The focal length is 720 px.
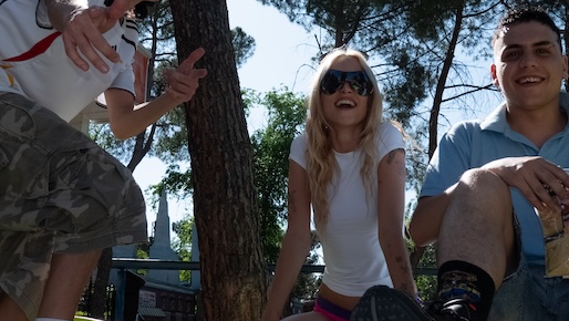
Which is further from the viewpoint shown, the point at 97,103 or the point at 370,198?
the point at 97,103

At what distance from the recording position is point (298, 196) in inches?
115

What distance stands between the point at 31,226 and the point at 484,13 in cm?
1066

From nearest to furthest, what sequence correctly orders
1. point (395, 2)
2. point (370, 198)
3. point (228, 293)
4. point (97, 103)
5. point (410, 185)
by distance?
point (370, 198)
point (228, 293)
point (97, 103)
point (395, 2)
point (410, 185)

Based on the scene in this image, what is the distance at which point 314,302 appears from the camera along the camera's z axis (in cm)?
277

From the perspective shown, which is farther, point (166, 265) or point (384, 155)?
point (166, 265)

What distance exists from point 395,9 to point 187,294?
2228cm

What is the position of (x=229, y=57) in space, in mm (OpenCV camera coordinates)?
(-325, -618, 4268)

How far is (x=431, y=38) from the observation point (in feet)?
39.1

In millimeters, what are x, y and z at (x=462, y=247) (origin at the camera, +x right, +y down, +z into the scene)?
(409, 199, 1646)

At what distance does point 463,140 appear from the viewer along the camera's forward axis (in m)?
2.46

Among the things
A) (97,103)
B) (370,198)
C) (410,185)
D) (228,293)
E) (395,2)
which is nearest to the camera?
(370,198)

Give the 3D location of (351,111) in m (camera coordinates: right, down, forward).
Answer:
(0.28, -0.20, 2.94)

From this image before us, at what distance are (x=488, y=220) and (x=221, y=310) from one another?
2.44 m

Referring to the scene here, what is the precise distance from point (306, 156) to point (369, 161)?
26cm

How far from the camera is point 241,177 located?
4080mm

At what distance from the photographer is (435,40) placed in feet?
40.2

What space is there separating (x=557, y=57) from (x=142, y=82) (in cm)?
335

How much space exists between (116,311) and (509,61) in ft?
54.0

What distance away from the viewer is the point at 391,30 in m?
13.6

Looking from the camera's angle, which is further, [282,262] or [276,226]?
[276,226]

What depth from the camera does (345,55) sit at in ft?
10.0

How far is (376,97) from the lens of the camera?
2.99 m
